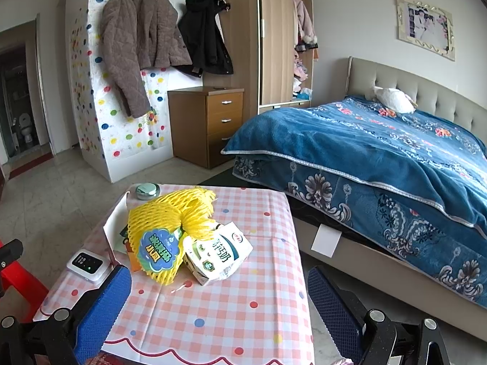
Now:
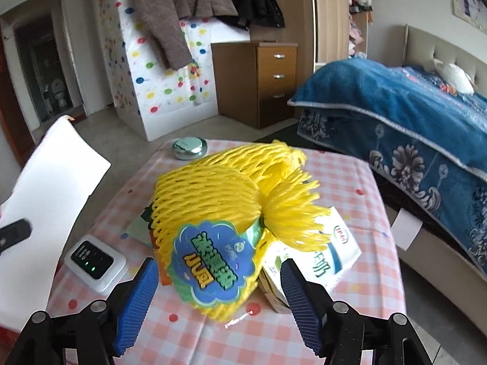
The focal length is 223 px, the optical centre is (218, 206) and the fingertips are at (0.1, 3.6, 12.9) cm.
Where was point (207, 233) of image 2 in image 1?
[156, 234]
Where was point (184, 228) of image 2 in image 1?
[145, 233]
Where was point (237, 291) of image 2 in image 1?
[172, 263]
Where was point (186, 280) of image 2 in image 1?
[147, 259]
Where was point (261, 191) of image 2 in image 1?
[182, 214]
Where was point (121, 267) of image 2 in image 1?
[107, 266]
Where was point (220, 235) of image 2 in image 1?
[162, 234]
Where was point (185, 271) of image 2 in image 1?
[146, 254]
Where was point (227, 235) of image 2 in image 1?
[165, 234]
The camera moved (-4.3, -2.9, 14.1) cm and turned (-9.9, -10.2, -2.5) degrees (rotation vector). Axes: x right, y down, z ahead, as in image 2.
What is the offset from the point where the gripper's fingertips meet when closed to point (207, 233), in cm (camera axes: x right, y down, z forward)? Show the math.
Same point in image 1: (156, 234)
Lens distortion: too large to triangulate
Depth by eye ≈ 15.4 cm
Right of the camera = (x - centre x) * depth / focal length = (207 - 218) * 15.4 / 223 = -0.8 cm
Down from the camera = (y - centre y) * depth / focal length = (233 - 206) * 15.4 / 223 = 1.9 cm
From the fingertips = (right, down, depth) - fingertips = (-0.8, 1.9, 15.4) - (0.1, 3.6, 12.9) = (-0.9, -1.7, 2.5) cm
Would closing now pinch that exact spot? no
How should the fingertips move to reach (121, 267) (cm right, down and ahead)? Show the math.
Same point in image 1: (107, 266)
Lens distortion: too large to triangulate
Depth by eye ≈ 23.3 cm
Right of the camera ≈ -11.3 cm
Down from the camera ≈ 7.1 cm
From the fingertips = (right, down, depth) - fingertips = (-11.3, 7.1, 23.3) - (0.1, 3.6, 12.9) = (-11.4, 3.5, 10.4) cm
Would closing now pinch that exact spot? no
